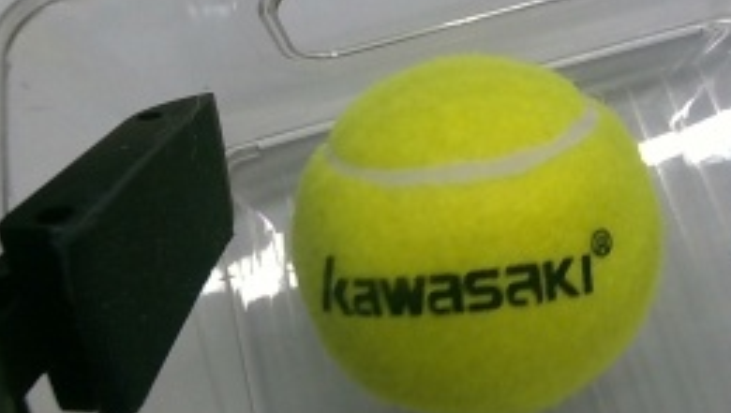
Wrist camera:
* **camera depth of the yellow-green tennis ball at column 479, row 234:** 9.7cm
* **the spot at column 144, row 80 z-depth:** 16.8cm
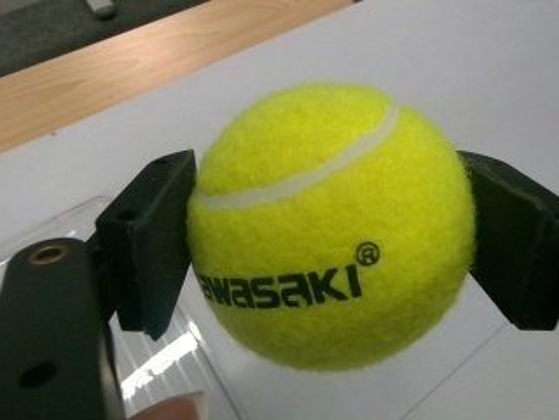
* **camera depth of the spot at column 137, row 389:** 21.5cm
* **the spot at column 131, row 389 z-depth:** 21.5cm
